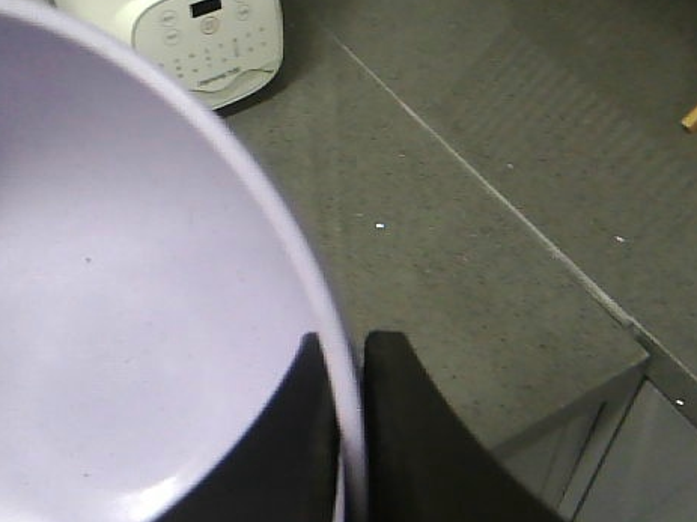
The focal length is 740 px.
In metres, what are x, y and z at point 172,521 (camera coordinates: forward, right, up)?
(0.071, -0.016, -0.024)

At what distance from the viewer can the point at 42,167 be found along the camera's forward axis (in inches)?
6.33

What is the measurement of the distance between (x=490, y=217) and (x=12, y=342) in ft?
1.784

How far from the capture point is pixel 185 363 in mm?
170

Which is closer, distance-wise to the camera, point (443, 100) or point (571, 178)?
point (571, 178)

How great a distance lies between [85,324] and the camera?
6.86 inches

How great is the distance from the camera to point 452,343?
58.7 cm

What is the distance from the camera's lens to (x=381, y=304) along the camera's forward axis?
2.018 feet

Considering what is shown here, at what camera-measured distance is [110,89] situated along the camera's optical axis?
13.8cm

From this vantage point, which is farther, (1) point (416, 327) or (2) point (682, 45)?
(2) point (682, 45)

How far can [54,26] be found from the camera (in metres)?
0.117

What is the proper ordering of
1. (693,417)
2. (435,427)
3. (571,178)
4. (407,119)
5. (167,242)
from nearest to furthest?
(435,427)
(167,242)
(693,417)
(571,178)
(407,119)

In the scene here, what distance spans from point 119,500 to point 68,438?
0.71 inches

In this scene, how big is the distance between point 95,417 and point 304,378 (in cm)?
9.1

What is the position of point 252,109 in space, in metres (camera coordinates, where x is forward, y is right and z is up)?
(0.797, -0.104, 0.163)

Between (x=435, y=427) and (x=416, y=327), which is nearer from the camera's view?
(x=435, y=427)

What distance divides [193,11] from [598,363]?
0.461 meters

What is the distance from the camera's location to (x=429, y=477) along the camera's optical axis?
0.079m

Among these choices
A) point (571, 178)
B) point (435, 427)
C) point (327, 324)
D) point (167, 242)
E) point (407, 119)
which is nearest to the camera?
point (435, 427)

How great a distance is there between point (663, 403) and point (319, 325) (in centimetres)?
56.4

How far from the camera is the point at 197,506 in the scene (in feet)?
0.242

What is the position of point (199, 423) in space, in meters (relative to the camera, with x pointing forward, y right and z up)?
(0.170, -0.033, -0.036)

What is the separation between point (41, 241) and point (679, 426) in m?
0.556
